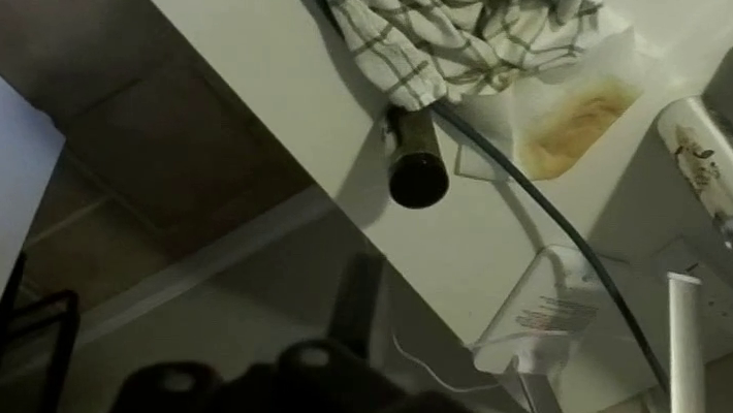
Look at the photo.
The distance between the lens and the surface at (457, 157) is 650 mm.
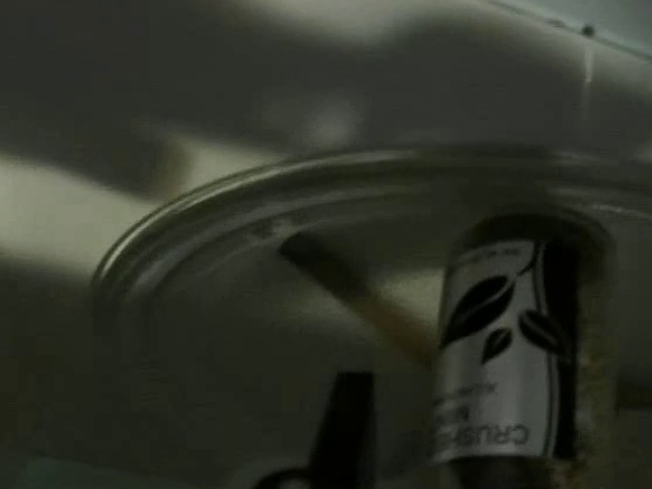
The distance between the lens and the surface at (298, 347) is 303 mm.
